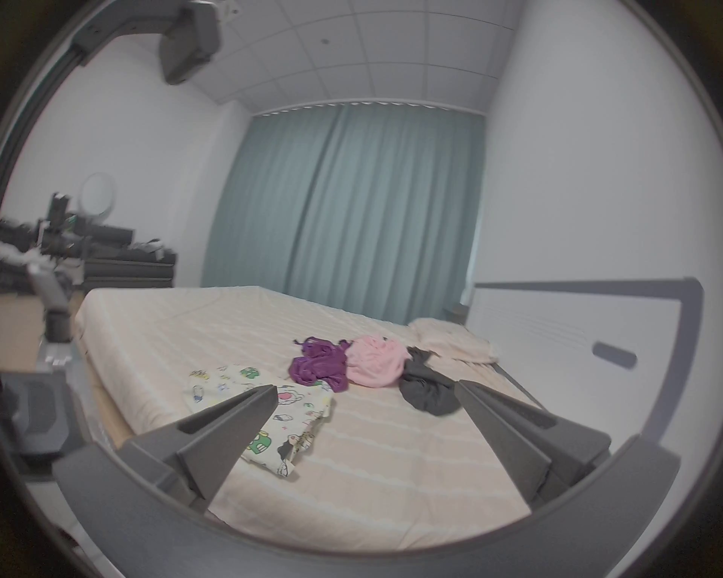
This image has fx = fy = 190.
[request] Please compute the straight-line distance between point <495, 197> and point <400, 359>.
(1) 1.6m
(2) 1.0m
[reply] (1)
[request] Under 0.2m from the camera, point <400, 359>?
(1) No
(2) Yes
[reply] (1)
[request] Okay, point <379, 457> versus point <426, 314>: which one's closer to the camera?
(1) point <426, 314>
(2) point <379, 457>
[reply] (2)
